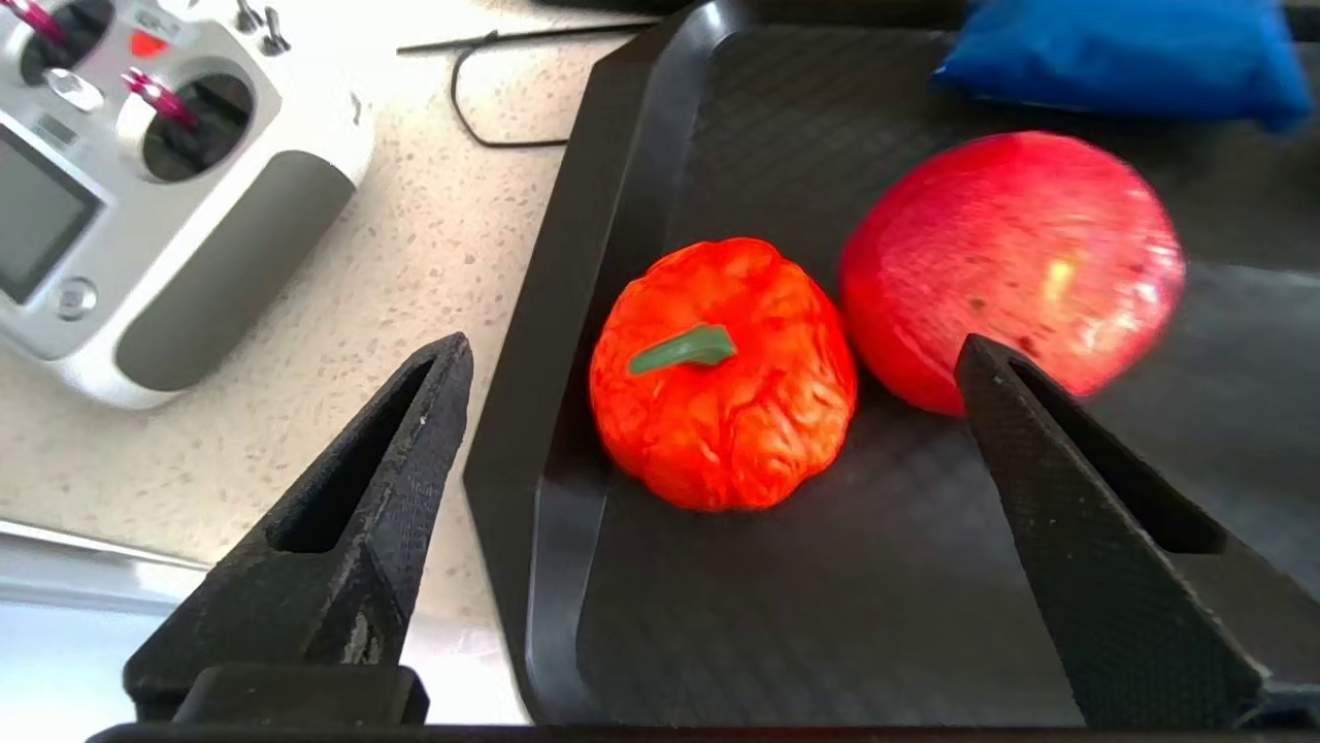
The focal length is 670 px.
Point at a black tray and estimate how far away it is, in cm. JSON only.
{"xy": [804, 608], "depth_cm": 21.2}
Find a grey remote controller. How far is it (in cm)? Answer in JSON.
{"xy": [134, 186], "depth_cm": 25.6}
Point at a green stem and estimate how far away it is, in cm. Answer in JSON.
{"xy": [699, 346], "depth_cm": 18.4}
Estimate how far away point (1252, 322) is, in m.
0.237
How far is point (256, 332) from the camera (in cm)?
29.2
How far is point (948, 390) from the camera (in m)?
0.195
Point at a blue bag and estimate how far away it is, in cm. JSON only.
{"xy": [1124, 52], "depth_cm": 24.2}
